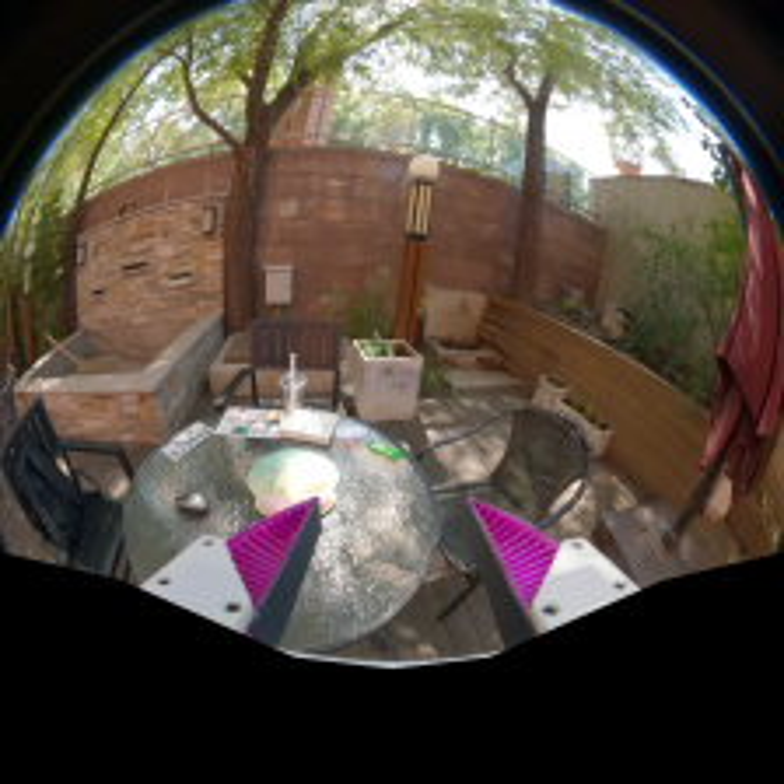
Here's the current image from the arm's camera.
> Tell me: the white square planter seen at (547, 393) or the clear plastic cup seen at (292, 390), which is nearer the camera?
Comparing how far the white square planter seen at (547, 393) and the clear plastic cup seen at (292, 390) are from the camera, the nearer is the clear plastic cup.
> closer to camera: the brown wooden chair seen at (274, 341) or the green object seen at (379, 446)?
Depth-wise, of the brown wooden chair seen at (274, 341) and the green object seen at (379, 446), the nearer is the green object.
